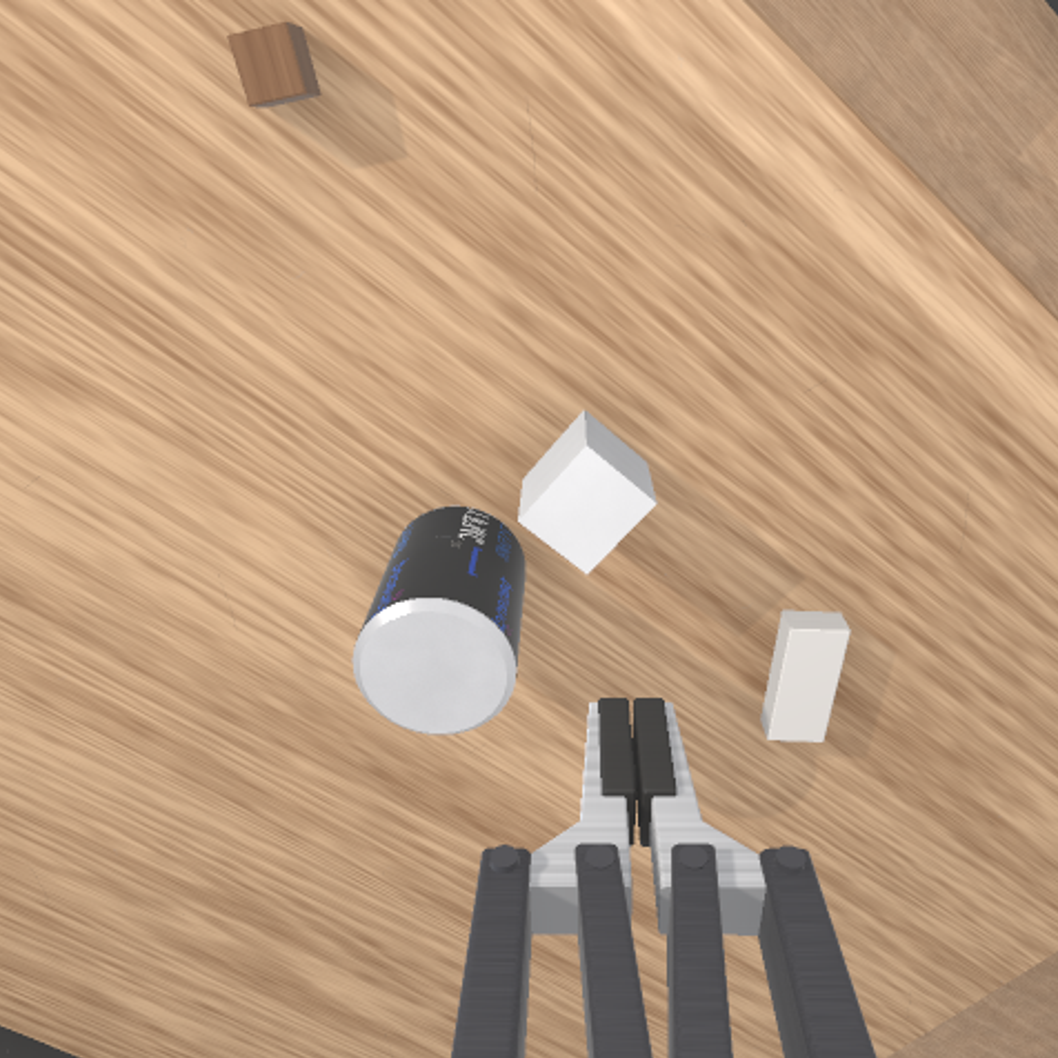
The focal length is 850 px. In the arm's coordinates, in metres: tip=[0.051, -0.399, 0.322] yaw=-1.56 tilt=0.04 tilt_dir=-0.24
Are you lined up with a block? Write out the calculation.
Block: at (585, 492)
Where the gripper would land: (593, 370)
Gap right in the picture ~ -0.004 m
Gap up in the picture ~ -0.043 m
Picture right, in the arm's axes = (cos(yaw), sin(yaw)) = (cos(-1.56), sin(-1.56)) = (0.011, -1.000)
Picture up, in the arm's axes = (-sin(yaw), cos(yaw)) = (1.000, 0.011)
Move = gap right * picture right + gap up * picture up = -0.004 * (0.011, -1.000) + (-0.043) * (1.000, 0.011) = (-0.043, 0.004) m
New position = tip + move = (0.051, -0.399) + (-0.043, 0.004) = (0.008, -0.395) m
Distance to move = sqrt((-0.043)**2 + 0.004**2) = 0.043 m
Lined up (within 0.02 m)? 0.043 >= 0.02, so no
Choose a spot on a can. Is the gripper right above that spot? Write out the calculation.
Can: at (445, 623)
Where the gripper would land: (593, 370)
Gap right in the picture ~ -0.067 m
Gap up in the picture ~ -0.080 m
Picture right, in the arm's axes = (cos(yaw), sin(yaw)) = (cos(-1.56), sin(-1.56)) = (0.011, -1.000)
Picture up, in the arm's axes = (-sin(yaw), cos(yaw)) = (1.000, 0.011)
Move = gap right * picture right + gap up * picture up = -0.067 * (0.011, -1.000) + (-0.080) * (1.000, 0.011) = (-0.081, 0.066) m
New position = tip + move = (0.051, -0.399) + (-0.081, 0.066) = (-0.030, -0.333) m
Distance to move = sqrt((-0.081)**2 + 0.066**2) = 0.104 m
Lined up (within 0.02 m)? 0.104 >= 0.02, so no
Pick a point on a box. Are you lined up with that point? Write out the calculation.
Box: at (803, 674)
Where the gripper would land: (593, 370)
Gap right in the picture ~ 0.119 m
Gap up in the picture ~ -0.169 m
Picture right, in the arm's axes = (cos(yaw), sin(yaw)) = (cos(-1.56), sin(-1.56)) = (0.011, -1.000)
Picture up, in the arm's axes = (-sin(yaw), cos(yaw)) = (1.000, 0.011)
Move = gap right * picture right + gap up * picture up = 0.119 * (0.011, -1.000) + (-0.169) * (1.000, 0.011) = (-0.168, -0.121) m
New position = tip + move = (0.051, -0.399) + (-0.168, -0.121) = (-0.117, -0.520) m
Distance to move = sqrt((-0.168)**2 + (-0.121)**2) = 0.207 m
Lined up (within 0.02 m)? 0.207 >= 0.02, so no
